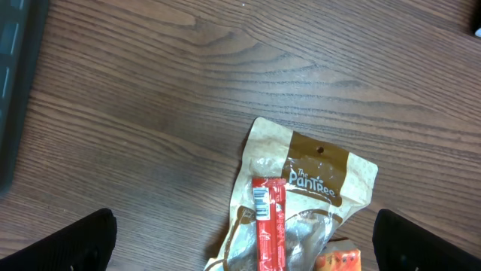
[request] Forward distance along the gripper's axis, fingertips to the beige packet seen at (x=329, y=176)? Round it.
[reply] 0.14 m
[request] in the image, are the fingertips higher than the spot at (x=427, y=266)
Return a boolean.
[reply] true
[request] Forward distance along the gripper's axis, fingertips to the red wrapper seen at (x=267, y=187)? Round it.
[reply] 0.13 m
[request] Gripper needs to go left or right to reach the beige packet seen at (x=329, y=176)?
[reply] right
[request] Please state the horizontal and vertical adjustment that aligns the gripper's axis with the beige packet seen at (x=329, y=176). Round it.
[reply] right 0.09 m, then down 0.08 m
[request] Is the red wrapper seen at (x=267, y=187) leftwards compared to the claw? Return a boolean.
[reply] false
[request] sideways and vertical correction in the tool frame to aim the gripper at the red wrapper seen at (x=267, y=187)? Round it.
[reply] right 0.03 m, then down 0.08 m
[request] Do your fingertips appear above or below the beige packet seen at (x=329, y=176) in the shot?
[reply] below
